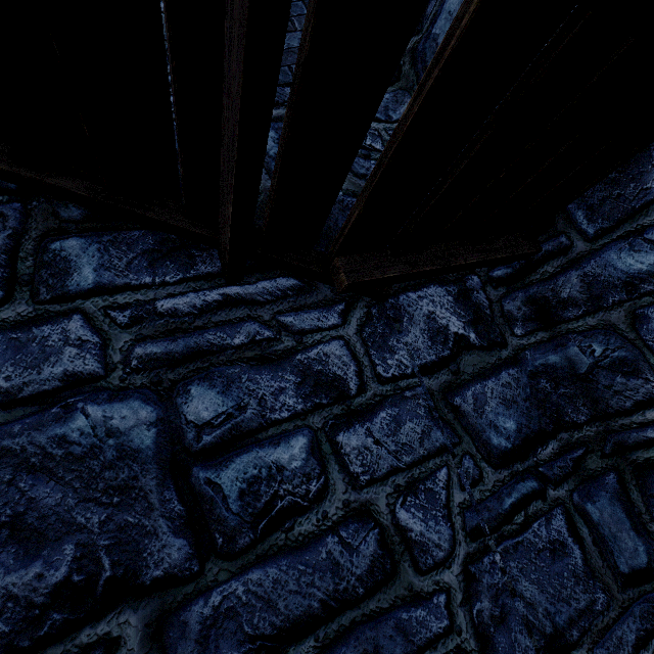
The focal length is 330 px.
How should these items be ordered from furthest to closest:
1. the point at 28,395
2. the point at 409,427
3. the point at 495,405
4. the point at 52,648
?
the point at 495,405
the point at 409,427
the point at 28,395
the point at 52,648

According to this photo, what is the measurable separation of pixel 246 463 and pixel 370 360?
2.80 feet

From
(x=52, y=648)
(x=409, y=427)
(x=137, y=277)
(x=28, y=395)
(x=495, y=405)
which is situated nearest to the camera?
(x=52, y=648)

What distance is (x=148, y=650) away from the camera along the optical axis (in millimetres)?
1161

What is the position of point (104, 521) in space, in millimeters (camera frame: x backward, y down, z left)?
(-1258, 749, 855)

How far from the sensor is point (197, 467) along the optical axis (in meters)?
1.42

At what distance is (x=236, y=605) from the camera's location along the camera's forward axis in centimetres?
128

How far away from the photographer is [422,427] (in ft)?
6.01

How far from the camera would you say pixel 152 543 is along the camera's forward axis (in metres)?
1.28

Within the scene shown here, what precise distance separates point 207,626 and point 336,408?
3.25ft

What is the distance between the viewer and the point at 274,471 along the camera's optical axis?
151 centimetres

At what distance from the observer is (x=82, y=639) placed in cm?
112

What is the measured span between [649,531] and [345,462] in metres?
1.92

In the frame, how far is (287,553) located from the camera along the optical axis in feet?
4.60

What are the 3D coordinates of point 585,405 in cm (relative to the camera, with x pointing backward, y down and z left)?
(-215, 51, -170)

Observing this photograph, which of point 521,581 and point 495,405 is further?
point 495,405

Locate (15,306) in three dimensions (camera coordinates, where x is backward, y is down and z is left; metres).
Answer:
(-1.44, -0.09, 1.37)

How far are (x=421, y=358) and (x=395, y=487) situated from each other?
29.7 inches

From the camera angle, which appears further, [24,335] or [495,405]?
[495,405]

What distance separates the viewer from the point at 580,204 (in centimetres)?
209

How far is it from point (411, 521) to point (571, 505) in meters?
1.09

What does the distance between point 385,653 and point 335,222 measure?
2257 mm

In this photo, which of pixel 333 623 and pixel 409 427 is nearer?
pixel 333 623
